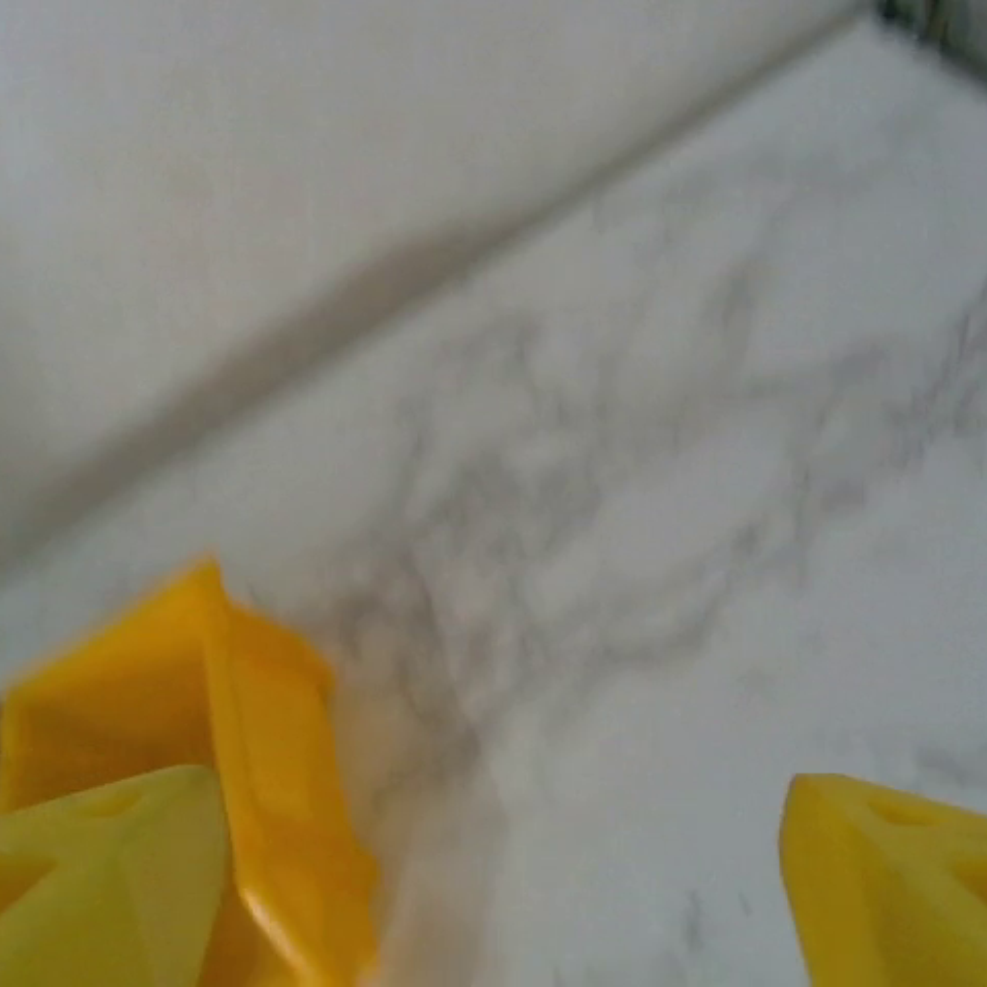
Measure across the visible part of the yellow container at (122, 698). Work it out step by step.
Actual size ≈ 17.0 cm
Edges: (62, 654), (370, 911)
Size in pixels = sqrt((370 - 62)^2 + (911 - 654)^2) = 401 px
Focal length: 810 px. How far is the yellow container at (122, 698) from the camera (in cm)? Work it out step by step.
Depth = focal length * actual size / size in pixels = 810 * 17.0 / 401 = 34.3 cm
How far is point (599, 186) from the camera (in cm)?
46.1
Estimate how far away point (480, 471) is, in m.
0.393
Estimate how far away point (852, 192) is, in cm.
37.3
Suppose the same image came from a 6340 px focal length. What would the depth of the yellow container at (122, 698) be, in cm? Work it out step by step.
Depth = focal length * actual size / size in pixels = 6340 * 17.0 / 401 = 268.8 cm
